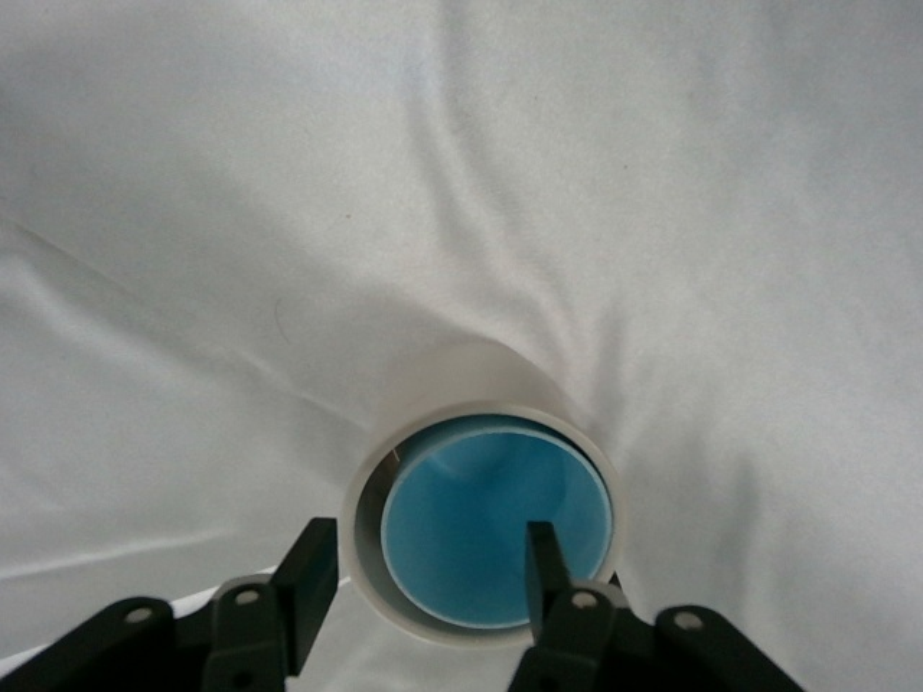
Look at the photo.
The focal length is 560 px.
**What's the forward offset of the blue cup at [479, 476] from the fingertips along the tool axis? Measure in centimeters.**
Close to 8.8 cm.

**The cloth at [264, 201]: left or right of the hand?**
My answer: left.

**to reach the blue cup do the jaws go right?**
yes

